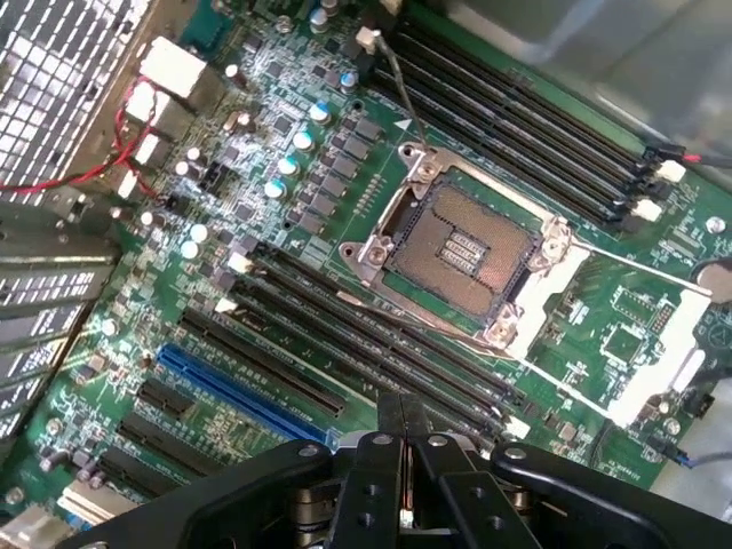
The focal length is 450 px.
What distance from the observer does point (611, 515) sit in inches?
3.26

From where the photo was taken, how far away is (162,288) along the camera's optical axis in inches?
8.65

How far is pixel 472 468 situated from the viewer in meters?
0.097

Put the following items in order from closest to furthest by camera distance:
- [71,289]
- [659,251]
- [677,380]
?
[677,380] → [71,289] → [659,251]

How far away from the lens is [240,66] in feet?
0.702

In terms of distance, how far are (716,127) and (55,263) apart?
0.275m

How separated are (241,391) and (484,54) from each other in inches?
7.77

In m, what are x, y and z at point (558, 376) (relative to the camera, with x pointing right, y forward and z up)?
(0.095, 0.219, -0.047)

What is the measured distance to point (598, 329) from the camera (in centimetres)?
21.8

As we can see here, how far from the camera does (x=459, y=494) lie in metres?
0.084

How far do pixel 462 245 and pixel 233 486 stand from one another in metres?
0.159

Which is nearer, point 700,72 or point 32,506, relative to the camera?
point 700,72

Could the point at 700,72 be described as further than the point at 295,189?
No

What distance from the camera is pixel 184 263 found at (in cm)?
21.9

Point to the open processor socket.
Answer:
(458, 240)

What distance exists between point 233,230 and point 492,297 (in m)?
0.128

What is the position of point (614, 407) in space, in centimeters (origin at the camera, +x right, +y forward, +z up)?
(9.7, 17.3, -5.0)

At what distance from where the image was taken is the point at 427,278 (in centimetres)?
21.5
